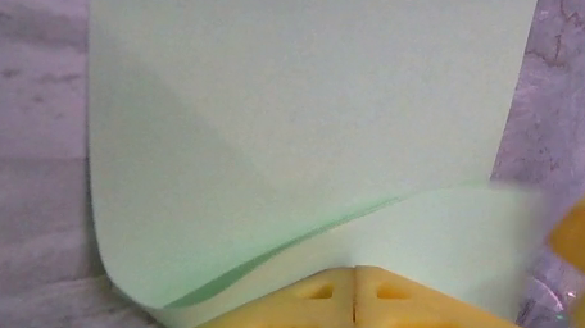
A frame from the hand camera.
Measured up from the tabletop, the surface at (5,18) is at 0.0 centimetres.
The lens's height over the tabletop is 5.1 centimetres.
